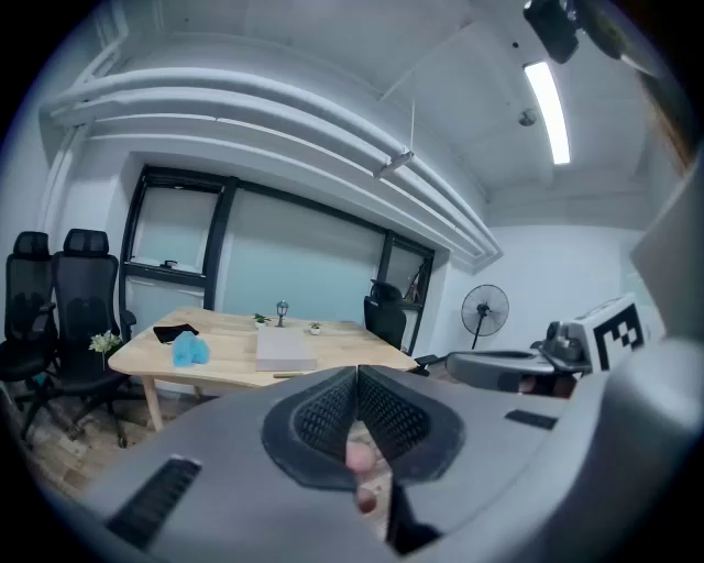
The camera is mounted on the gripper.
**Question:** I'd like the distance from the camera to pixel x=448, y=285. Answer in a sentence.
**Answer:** In camera coordinates, pixel x=448, y=285 has a depth of 214 cm.

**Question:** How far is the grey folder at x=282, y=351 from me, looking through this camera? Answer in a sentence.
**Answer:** Looking through the camera, the grey folder at x=282, y=351 is about 61 cm away.

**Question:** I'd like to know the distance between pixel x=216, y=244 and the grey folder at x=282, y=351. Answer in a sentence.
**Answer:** The vector from pixel x=216, y=244 to the grey folder at x=282, y=351 has a length of 109 cm.

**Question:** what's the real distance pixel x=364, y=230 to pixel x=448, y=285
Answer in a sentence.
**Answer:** The real-world distance between pixel x=364, y=230 and pixel x=448, y=285 is approximately 140 cm.

